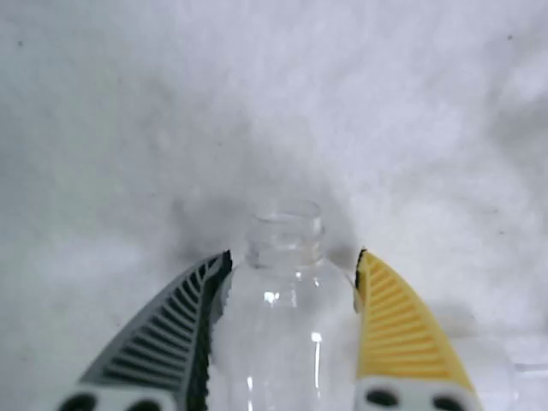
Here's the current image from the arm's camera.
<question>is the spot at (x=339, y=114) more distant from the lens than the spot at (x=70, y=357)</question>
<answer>no</answer>
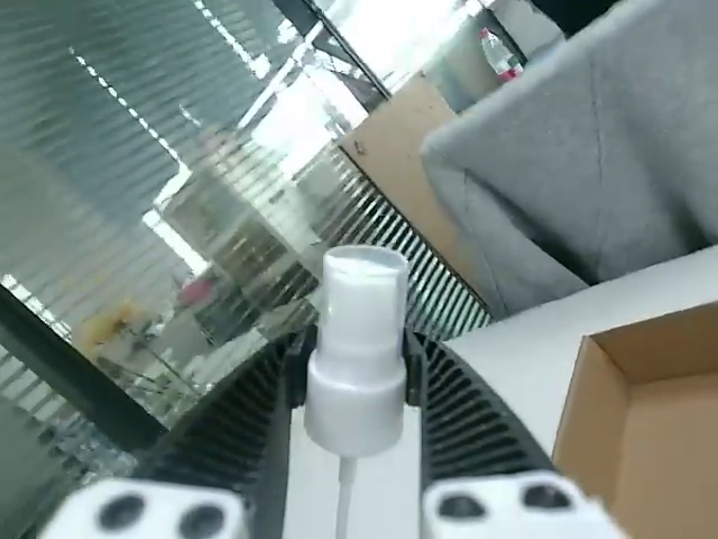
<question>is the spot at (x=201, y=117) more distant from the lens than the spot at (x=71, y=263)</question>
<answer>yes</answer>
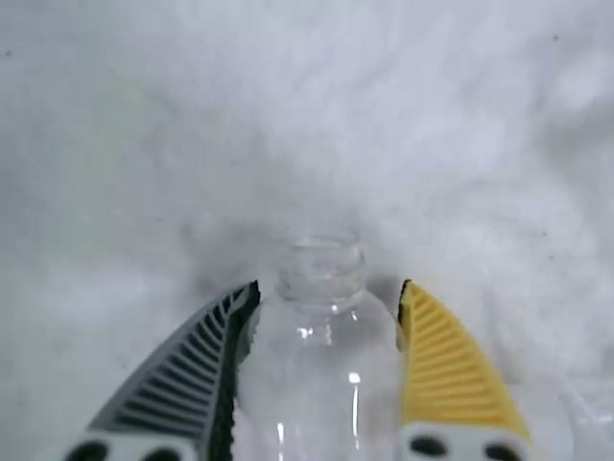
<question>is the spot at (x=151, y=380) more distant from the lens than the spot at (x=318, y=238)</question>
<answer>no</answer>
